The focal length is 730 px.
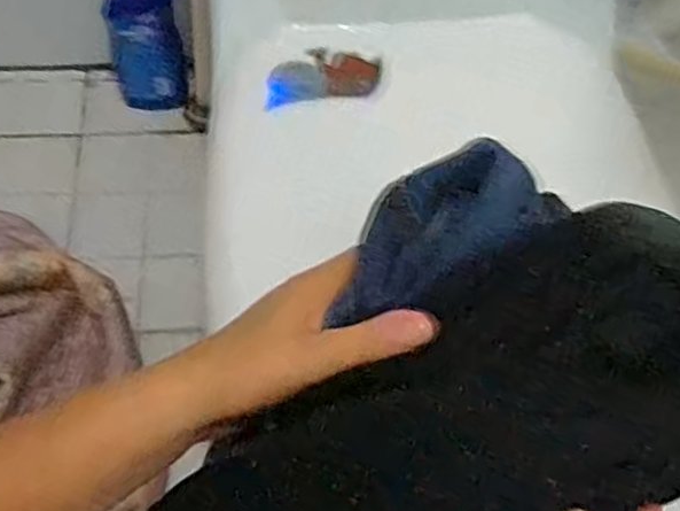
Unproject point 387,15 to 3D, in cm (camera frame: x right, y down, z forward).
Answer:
(3.8, -21.0, 61.9)

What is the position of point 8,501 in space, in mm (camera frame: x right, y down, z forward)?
(-141, 101, 312)

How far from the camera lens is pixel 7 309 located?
0.77 meters

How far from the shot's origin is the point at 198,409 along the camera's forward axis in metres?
0.34

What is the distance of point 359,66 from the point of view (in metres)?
0.55

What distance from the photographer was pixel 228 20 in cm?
59.1

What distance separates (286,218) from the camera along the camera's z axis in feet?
1.94

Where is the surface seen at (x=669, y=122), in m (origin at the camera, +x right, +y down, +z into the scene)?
(0.416, -0.178, 0.967)

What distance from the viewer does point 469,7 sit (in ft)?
2.03

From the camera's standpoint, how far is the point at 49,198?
3.148 feet

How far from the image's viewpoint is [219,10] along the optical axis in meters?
0.59

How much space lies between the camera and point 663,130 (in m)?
0.97
